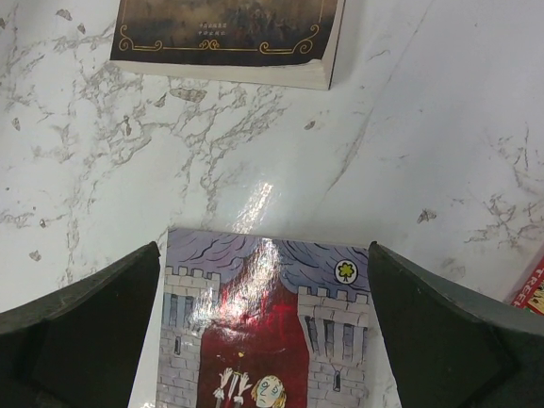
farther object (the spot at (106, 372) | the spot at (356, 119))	The spot at (356, 119)
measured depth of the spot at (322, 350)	0.205 metres
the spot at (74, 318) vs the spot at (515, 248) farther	The spot at (515, 248)
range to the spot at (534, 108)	0.194 metres
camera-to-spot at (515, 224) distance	0.194 metres
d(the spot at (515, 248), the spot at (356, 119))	0.109 metres
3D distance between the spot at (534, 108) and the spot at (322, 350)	0.172 metres
